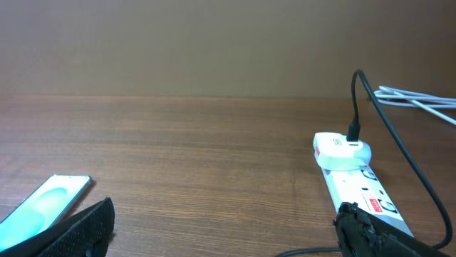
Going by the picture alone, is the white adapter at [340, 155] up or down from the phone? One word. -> up
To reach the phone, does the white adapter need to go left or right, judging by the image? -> left
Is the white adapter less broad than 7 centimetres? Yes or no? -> yes
